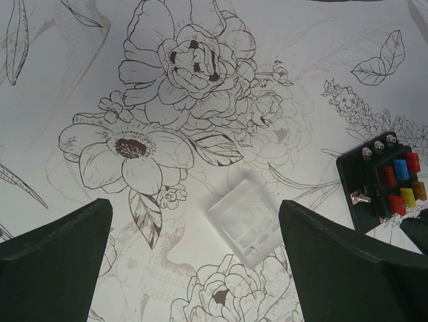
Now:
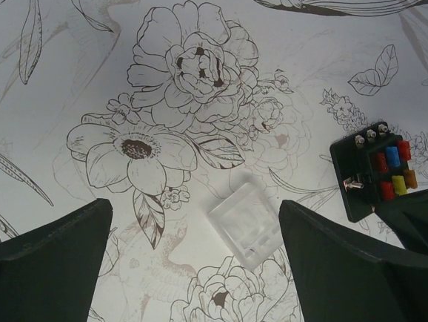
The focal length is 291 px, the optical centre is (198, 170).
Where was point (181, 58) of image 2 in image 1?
[175, 53]
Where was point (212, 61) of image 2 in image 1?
[207, 54]
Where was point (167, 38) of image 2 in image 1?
[159, 32]
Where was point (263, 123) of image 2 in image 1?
[261, 117]
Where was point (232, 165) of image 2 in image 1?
[230, 162]
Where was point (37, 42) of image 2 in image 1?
[23, 41]
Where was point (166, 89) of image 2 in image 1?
[159, 85]
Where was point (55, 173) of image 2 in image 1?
[49, 175]
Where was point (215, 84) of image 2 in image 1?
[210, 79]
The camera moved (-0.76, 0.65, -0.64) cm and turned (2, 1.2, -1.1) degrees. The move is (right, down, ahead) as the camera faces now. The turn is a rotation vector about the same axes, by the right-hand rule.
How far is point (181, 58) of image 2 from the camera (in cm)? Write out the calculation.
Same point in image 1: (175, 53)
Lens distortion: small
Without the rotation = (175, 53) rotated by (-2, -1.2, 1.1) degrees = (171, 64)
Parallax in x = 171 - 181 = -10 px
Pixels from centre = 171 - 198 = -27 px
Depth = (focal length · move right - pixels from centre · move ahead) / parallax = (291 · (-0.76) - (-27) · (-0.64)) / (-10) = (-221.16 - 17.28) / (-10) = -238.44 / (-10) = 23.8 cm
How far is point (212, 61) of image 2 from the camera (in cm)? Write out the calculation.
Same point in image 1: (207, 54)
Lens distortion: small
Without the rotation = (207, 54) rotated by (-2, -1.2, 1.1) degrees = (203, 66)
Parallax in x = 203 - 212 = -9 px, too small to triangulate
Estimated depth ≈ 23.6 cm
